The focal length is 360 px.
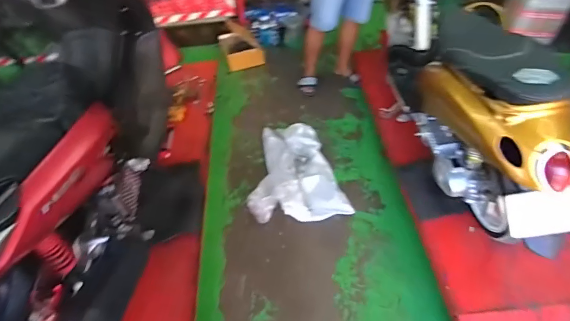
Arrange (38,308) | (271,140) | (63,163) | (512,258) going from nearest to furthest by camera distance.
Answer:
(63,163) < (38,308) < (512,258) < (271,140)

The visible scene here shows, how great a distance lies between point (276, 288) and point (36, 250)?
39.93 inches

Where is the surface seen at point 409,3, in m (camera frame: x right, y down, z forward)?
(0.654, -0.827, 1.876)

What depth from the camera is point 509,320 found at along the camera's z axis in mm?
1311

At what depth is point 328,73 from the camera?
247.1 centimetres

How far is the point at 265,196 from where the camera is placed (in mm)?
1799

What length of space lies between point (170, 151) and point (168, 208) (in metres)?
0.41

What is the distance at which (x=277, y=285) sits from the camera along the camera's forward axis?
1639 millimetres

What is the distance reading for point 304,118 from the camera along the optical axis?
90.80 inches

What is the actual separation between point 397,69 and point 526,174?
1.14 m

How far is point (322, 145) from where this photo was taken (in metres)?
2.08

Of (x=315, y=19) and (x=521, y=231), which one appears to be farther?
(x=315, y=19)

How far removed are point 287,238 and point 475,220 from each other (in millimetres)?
825

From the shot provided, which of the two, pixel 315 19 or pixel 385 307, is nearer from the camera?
pixel 385 307

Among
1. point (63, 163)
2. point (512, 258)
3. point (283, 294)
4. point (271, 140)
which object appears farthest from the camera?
point (271, 140)

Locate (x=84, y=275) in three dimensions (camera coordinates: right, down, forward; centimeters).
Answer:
(-59.6, 34.2, 107.5)

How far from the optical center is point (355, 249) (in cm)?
172.8

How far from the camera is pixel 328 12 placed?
7.178ft

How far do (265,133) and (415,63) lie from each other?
94.2 cm

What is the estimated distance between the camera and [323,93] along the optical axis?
2.48 meters

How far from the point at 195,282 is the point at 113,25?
111.1cm

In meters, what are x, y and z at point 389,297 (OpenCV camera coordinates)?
(0.438, 0.575, 1.512)

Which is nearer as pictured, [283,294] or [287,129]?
[283,294]
